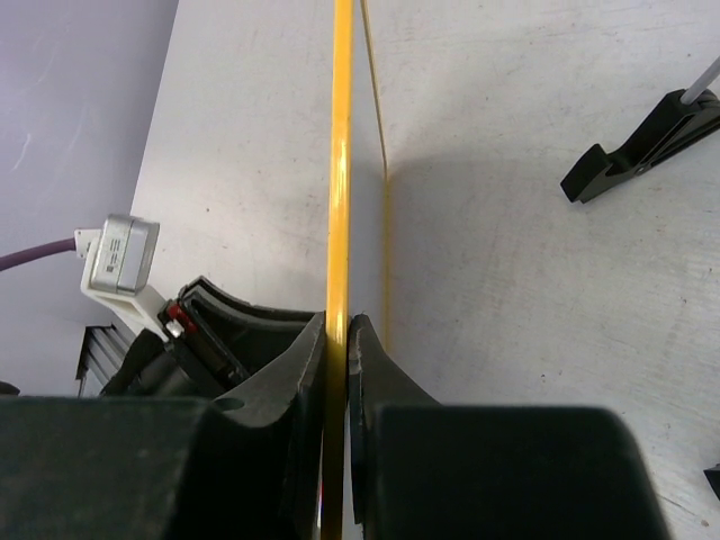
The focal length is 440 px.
The depth of the spot at (631, 320) is 222 mm.
The camera is separated from the spot at (683, 243) by 210 mm.
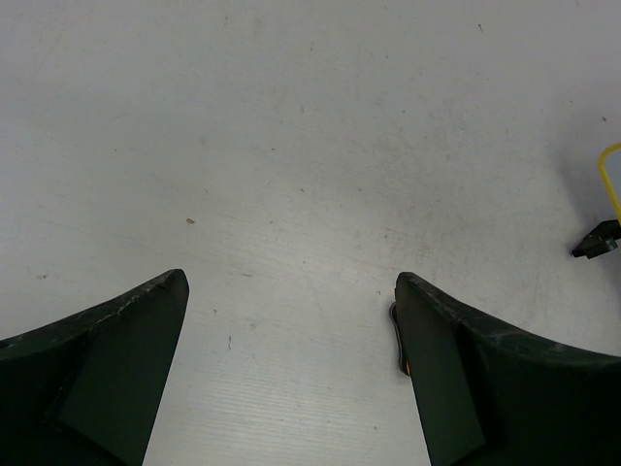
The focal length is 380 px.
The depth of the spot at (26, 16) is 315 mm.
The camera is separated from the spot at (553, 56) by 477 mm.
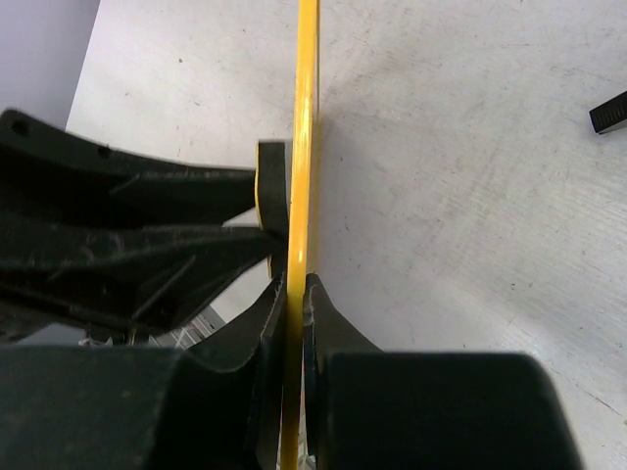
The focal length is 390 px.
The depth of the spot at (10, 232) is 139 mm.
The camera is separated from the spot at (531, 353) by 234 mm.
